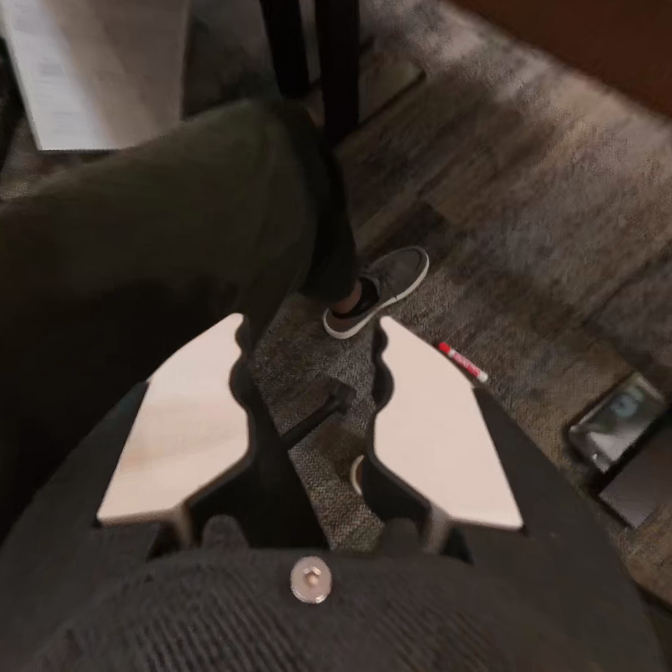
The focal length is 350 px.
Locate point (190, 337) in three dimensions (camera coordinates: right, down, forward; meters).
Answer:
(-0.093, 0.001, 0.214)

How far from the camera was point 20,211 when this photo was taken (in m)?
0.195

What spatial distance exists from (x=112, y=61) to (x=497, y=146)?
2.939ft

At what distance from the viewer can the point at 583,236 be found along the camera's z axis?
0.857m

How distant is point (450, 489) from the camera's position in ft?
0.226

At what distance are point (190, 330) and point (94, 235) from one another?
8.0 centimetres

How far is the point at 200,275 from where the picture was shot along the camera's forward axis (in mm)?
237

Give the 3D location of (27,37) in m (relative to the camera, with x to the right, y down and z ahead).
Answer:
(-0.523, -0.503, 0.553)

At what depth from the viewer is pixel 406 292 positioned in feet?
2.714

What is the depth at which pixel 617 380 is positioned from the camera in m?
0.763

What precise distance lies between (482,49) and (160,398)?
1.344 metres

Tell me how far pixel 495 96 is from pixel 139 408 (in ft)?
4.012

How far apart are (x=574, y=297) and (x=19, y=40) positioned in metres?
1.167

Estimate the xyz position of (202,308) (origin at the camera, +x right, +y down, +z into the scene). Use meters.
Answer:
(-0.094, -0.019, 0.234)

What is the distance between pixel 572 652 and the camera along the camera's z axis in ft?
0.152

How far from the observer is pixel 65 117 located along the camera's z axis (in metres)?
0.645

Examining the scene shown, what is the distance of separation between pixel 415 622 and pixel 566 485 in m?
0.044

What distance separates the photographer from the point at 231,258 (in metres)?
0.254
